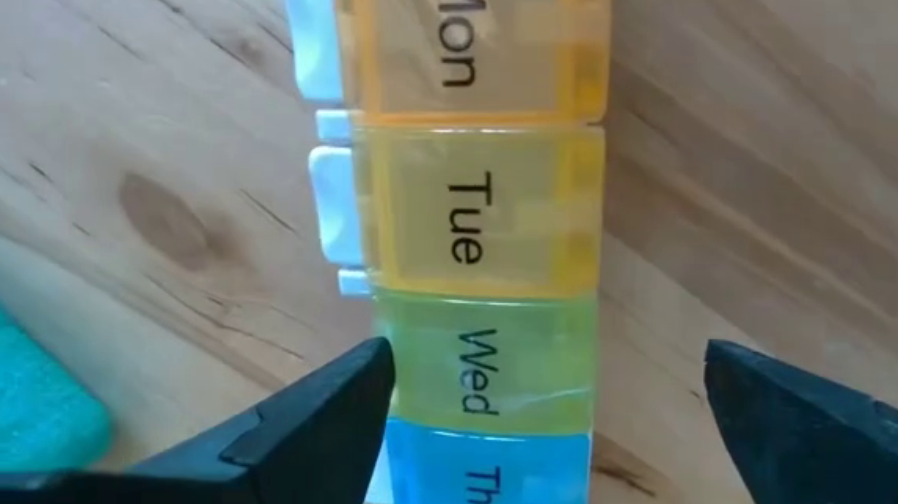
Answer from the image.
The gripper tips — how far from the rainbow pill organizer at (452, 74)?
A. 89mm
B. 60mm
B.
